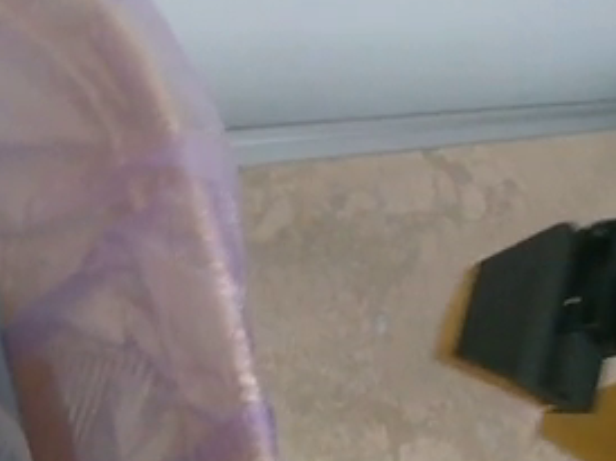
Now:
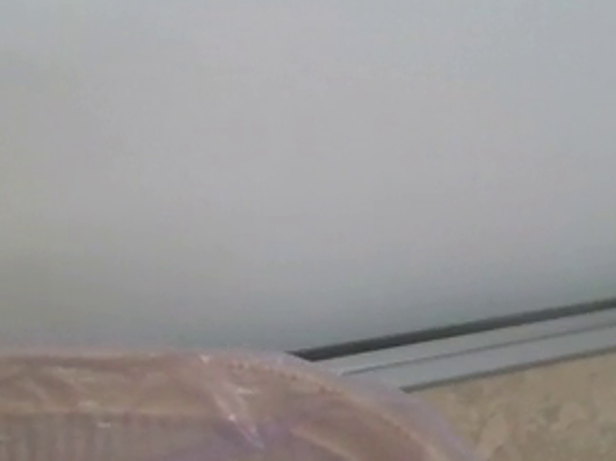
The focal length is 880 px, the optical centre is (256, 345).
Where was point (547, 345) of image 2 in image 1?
[340, 139]
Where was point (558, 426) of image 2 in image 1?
[343, 213]
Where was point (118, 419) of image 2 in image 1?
out of view
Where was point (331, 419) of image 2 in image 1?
out of view
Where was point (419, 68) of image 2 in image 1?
out of view
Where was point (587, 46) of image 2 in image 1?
out of view
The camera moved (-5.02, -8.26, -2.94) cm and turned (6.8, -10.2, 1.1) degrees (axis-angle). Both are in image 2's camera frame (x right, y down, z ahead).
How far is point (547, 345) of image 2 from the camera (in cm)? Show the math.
Match in image 1: (340, 139)
Lens distortion: small
Corrected for the turn = (340, 139) rotated by (-6.8, 10.2, -1.1) degrees = (496, 239)
Parallax in y = 239 - 345 = -106 px
Pixels from centre = 239 - 345 = -106 px
Depth = (focal length · move down - pixels from centre · move ahead) / parallax = (880 · (-8.26) - (-106) · (-2.94)) / (-106) = (-7268.8 - 311.64) / (-106) = -7580.44 / (-106) = 71.5 cm
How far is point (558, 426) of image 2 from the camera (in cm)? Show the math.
Match in image 1: (343, 213)
Lens distortion: small
Corrected for the turn = (343, 213) rotated by (-6.8, 10.2, -1.1) degrees = (502, 313)
Parallax in y = 313 - 426 = -113 px
Pixels from centre = 313 - 345 = -32 px
Depth = (focal length · move down - pixels from centre · move ahead) / parallax = (880 · (-8.26) - (-32) · (-2.94)) / (-113) = (-7268.8 - 94.08) / (-113) = -7362.88 / (-113) = 65.2 cm
